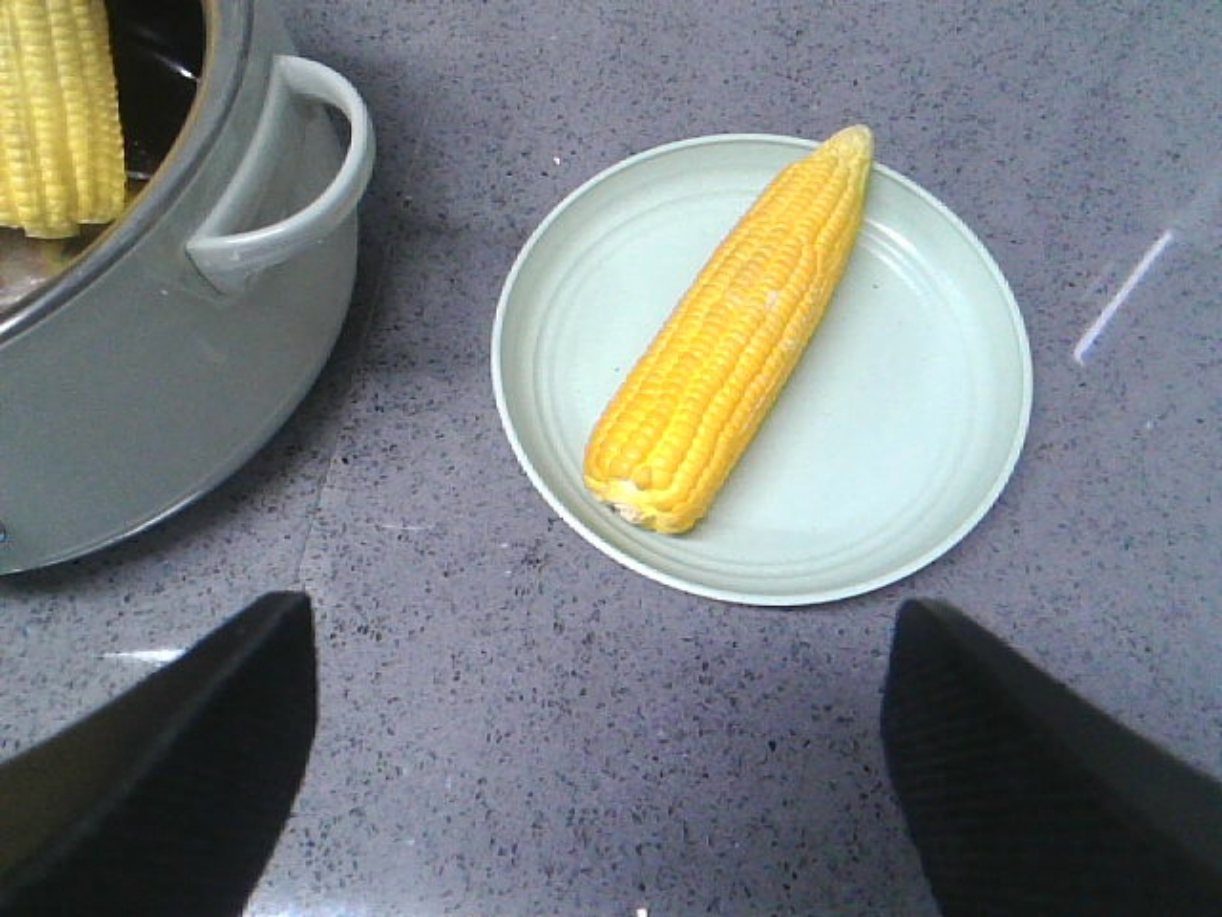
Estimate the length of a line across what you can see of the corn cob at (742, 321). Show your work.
True span ~ 4.5 cm
Endpoints: (691, 289), (799, 356)
Span in the image = sqrt((799 - 691)**2 + (356 - 289)**2) = 127 px
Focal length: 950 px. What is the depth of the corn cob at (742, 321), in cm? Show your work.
Distance = focal length * true span / span in the image = 950 * 4.5 / 127 = 33.7 cm
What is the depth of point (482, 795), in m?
0.31
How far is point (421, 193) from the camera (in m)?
0.41
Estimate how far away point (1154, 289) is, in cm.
39.2
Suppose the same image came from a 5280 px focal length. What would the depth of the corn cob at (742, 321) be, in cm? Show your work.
Distance = focal length * true span / span in the image = 5280 * 4.5 / 127 = 187.1 cm
